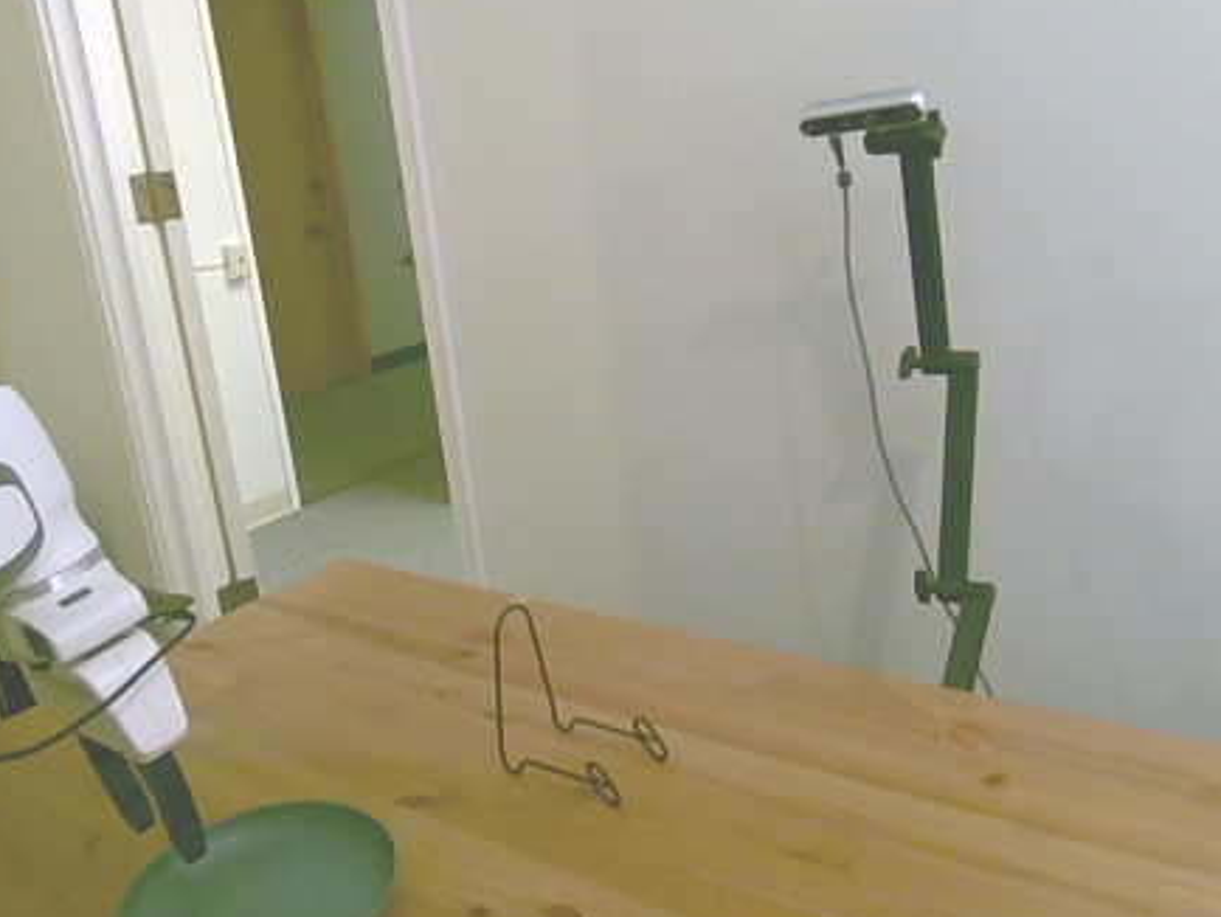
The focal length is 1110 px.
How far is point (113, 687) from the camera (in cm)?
68.6
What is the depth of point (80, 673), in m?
0.685
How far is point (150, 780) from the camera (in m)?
0.736
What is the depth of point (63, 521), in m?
0.729
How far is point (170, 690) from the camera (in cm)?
70.6
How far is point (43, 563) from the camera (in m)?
0.713
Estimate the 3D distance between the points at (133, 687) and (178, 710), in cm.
3.3
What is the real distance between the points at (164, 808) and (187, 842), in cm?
3.4
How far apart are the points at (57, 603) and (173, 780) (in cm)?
14.5
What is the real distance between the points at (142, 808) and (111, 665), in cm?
20.0
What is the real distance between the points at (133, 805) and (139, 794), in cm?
0.9
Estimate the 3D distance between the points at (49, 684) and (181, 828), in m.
0.141
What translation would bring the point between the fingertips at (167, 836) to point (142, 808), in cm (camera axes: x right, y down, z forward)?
-2.8, -1.0, 2.9
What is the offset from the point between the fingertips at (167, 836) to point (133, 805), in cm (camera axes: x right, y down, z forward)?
-3.3, -1.4, 2.5
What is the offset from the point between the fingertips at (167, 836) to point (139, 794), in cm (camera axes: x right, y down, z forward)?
-3.0, -2.1, 2.8
